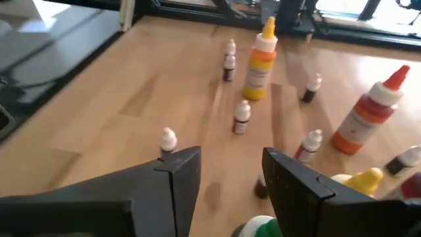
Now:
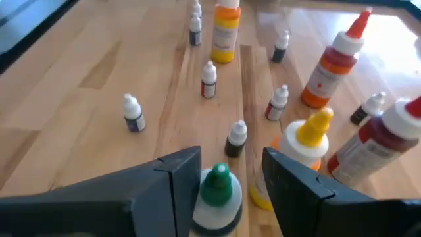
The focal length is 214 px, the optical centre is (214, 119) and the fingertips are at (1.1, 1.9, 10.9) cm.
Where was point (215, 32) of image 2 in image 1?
[249, 71]
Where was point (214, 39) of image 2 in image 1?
[247, 78]
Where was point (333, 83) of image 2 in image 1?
[367, 131]
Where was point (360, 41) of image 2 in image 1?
[399, 94]
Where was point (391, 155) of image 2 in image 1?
out of view
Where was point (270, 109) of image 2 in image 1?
[301, 151]
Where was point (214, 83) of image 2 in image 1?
[247, 121]
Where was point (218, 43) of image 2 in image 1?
[251, 82]
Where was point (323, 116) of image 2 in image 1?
[372, 176]
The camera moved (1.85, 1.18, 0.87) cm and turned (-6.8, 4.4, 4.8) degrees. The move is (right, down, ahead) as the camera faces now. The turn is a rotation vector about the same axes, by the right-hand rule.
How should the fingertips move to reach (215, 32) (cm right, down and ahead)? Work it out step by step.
Match in image 1: (249, 71)
Lens distortion: small
Without the rotation = (249, 71) rotated by (6.8, -4.4, -4.8) degrees = (228, 42)
Shift in x = 228 - 215 = 13 px
Pixels from centre = 228 - 214 = 14 px
Depth = (focal length * move right - pixels from centre * move ahead) / shift = (214 * 1.85 - 14 * 0.87) / 13 = (395.9 - 12.18) / 13 = 383.72 / 13 = 29.5 cm
Right of the camera = (x - centre x) * depth / focal length = (215 - 214) * 29.5 / 214 = 0.1 cm
Down from the camera = (y - centre y) * depth / focal length = (32 - 119) * 29.5 / 214 = -12.0 cm
Offset = (right, down, depth) - fingertips = (0.1, -12.0, 29.5) - (1.1, 1.9, 10.9) = (-1.0, -13.9, 18.6) cm
If I closed now, would that point be between the fingertips? no
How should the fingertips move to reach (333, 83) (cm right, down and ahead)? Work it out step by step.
Match in image 1: (367, 131)
Lens distortion: small
Without the rotation = (367, 131) rotated by (6.8, -4.4, -4.8) degrees = (343, 94)
Shift in y = 94 - 83 = 11 px
Pixels from centre = 94 - 119 = -25 px
Depth = (focal length * move down - pixels from centre * move ahead) / shift = (214 * 1.18 - (-25) * 0.87) / 11 = (252.52 - (-21.75)) / 11 = 274.27 / 11 = 24.9 cm
Right of the camera = (x - centre x) * depth / focal length = (333 - 214) * 24.9 / 214 = 13.8 cm
Down from the camera = (y - centre y) * depth / focal length = (83 - 119) * 24.9 / 214 = -4.2 cm
Offset = (right, down, depth) - fingertips = (13.8, -4.2, 24.9) - (1.1, 1.9, 10.9) = (12.7, -6.1, 14.0) cm
If I closed now, would that point be between the fingertips? no
